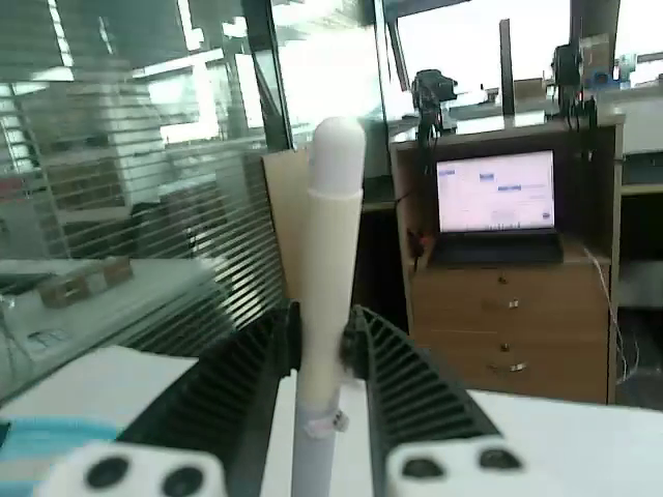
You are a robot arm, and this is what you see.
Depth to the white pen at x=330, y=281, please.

12.2 cm.

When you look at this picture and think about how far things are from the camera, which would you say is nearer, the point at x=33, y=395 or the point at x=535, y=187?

The point at x=33, y=395 is the nearer one.

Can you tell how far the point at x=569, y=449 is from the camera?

Close to 44.5 cm.

